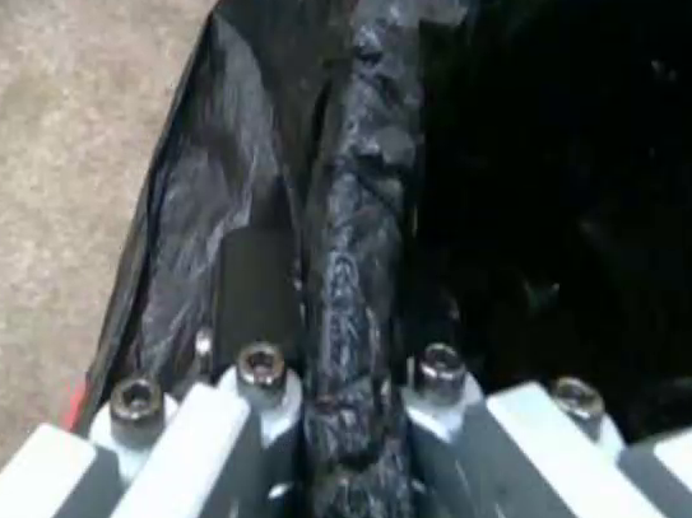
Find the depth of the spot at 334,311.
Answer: 9.3 cm
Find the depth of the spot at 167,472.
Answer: 7.5 cm
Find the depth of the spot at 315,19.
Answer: 12.5 cm
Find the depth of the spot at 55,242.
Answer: 43.5 cm
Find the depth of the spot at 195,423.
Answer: 8.1 cm
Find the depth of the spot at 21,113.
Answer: 48.1 cm
